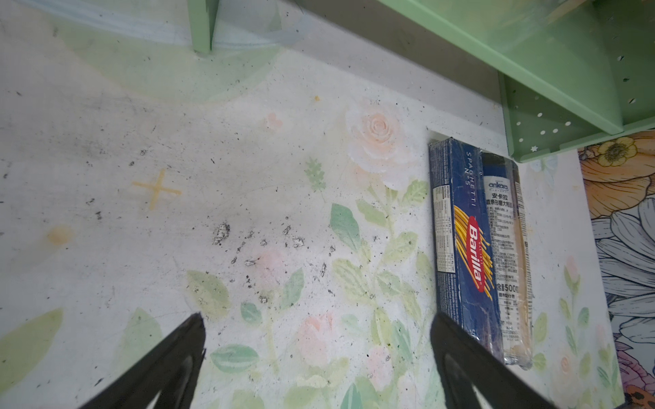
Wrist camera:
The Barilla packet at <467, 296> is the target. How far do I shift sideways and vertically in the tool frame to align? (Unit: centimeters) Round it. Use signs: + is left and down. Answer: [-16, 12]
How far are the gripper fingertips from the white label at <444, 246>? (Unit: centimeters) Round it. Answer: 23
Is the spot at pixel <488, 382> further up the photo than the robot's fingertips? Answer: no
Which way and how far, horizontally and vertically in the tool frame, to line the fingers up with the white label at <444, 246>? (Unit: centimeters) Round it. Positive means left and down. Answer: [-15, 8]
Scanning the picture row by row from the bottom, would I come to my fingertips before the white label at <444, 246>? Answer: yes
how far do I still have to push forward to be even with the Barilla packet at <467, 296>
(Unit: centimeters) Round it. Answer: 12
